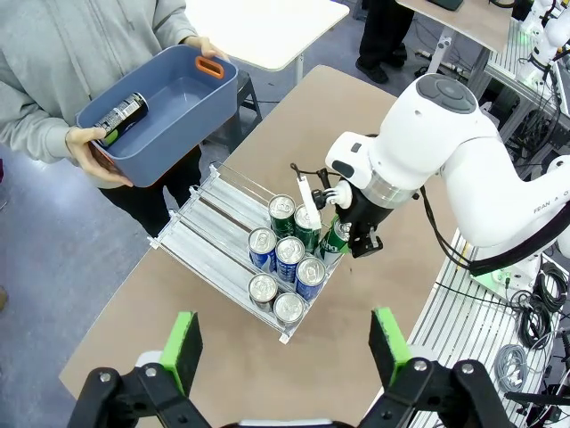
Hey, which is nearer the camera, point [81, 180] or point [363, 209]?
(A) point [363, 209]
(B) point [81, 180]
A
checking depth order, point [302, 14] or point [28, 315] nearer the camera?
(A) point [28, 315]
(B) point [302, 14]
B
What's the depth to point [26, 97]?
(A) 44.7 centimeters
(B) 79.5 centimeters
(C) 141.4 centimeters
(D) 251.5 centimeters
A
Find out if point [368, 52] is farther than 300 centimeters from the camera
(A) No
(B) Yes
A
the depth at point [525, 366]?
(A) 138.9 centimeters
(B) 605.2 centimeters
(C) 66.5 centimeters
(D) 289.9 centimeters
C
Measure the straight-line distance from point [28, 315] to point [525, 366].
(A) 111.9 centimeters
(B) 234.9 centimeters
B
